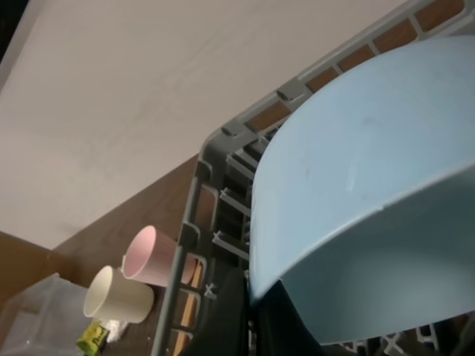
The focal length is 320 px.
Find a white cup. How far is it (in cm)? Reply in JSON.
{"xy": [120, 298], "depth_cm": 47.0}
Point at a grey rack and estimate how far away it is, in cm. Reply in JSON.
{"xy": [234, 146], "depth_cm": 45.4}
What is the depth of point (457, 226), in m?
0.14
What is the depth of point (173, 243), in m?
0.47
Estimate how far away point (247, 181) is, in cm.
47.3
